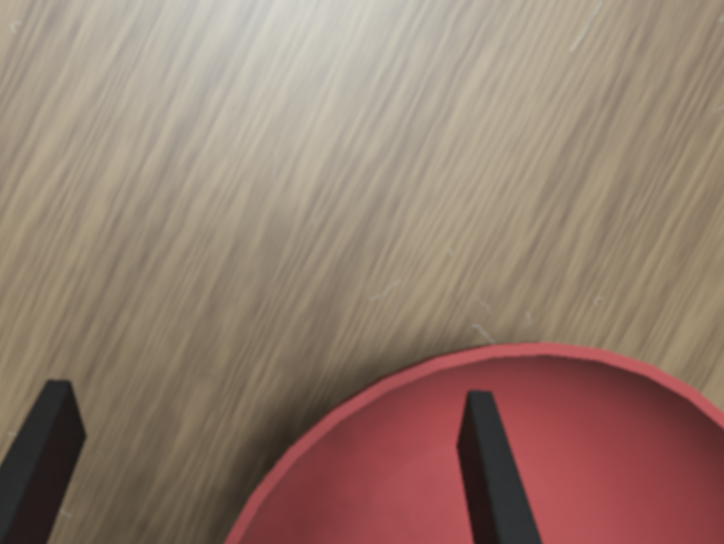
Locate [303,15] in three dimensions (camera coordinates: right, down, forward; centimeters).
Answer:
(-1.7, -7.4, 18.6)

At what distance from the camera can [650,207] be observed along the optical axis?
0.715ft

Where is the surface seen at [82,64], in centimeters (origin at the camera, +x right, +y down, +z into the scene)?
(-7.9, -5.8, 17.8)

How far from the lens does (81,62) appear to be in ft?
0.583

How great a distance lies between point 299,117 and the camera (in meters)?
0.192

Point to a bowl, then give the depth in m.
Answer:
[597,484], 0.228 m

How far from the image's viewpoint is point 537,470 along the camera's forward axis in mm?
227

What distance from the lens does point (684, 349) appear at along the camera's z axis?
232 mm

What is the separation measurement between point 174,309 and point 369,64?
9.3cm

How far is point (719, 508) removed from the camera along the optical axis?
20.8 cm

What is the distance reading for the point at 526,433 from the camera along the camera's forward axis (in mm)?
222

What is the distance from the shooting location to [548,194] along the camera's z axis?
0.211m
